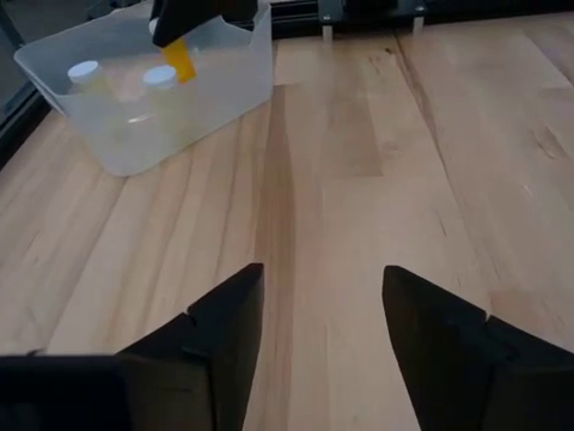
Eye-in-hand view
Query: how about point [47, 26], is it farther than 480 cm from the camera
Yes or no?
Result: no
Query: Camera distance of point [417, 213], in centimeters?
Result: About 26.2 cm.
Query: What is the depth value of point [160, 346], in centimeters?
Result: Estimated at 6.3 cm.
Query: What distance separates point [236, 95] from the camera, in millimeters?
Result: I'd estimate 352 mm.
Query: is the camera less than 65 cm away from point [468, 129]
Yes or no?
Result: yes
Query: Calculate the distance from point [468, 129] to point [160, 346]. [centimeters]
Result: roughly 32.0 cm
